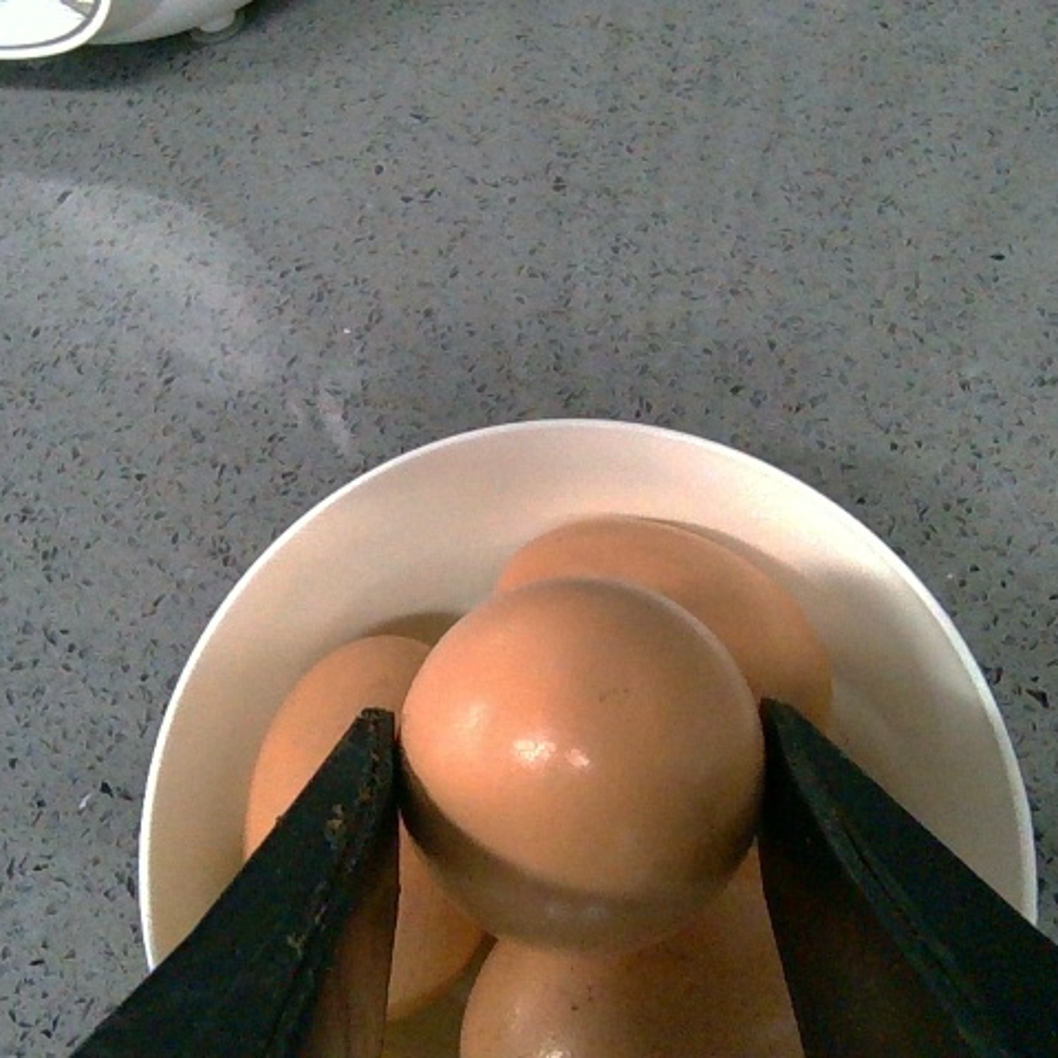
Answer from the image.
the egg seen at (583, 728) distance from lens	8.3cm
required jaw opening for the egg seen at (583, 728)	3.6cm
